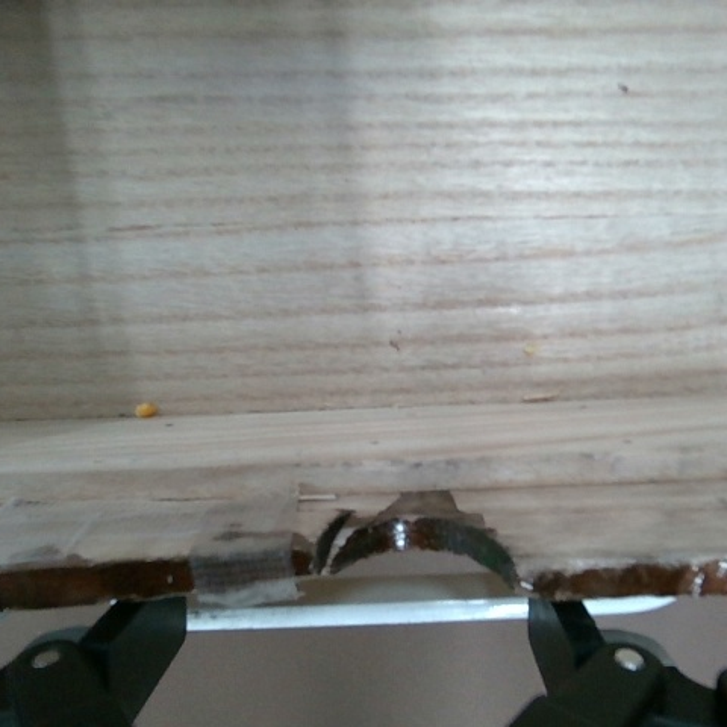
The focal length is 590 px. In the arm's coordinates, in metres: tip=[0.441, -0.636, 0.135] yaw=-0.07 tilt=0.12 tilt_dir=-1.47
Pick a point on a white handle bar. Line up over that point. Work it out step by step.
White handle bar: pixel (356, 612)
Spot straight below the gripper: (355, 592)
Offset right in the picture ~ 0.001 m
Offset up in the picture ~ -0.001 m
Picture right, in the arm's axes = (cos(yaw), sin(yaw)) = (cos(-0.07), sin(-0.07)) = (0.998, -0.070)
Picture up, in the arm's axes = (-sin(yaw), cos(yaw)) = (0.070, 0.998)
Move = offset right * picture right + offset up * picture up = 0.001 * (0.998, -0.070) + (-0.001) * (0.070, 0.998) = (0.001, -0.001) m
New position = tip + move = (0.441, -0.636) + (0.001, -0.001) = (0.442, -0.637) m
Length of the move = sqrt(0.001**2 + (-0.001)**2) = 0.001 m
Already lined up (within 0.02 m)? 0.001 < 0.02, so yes
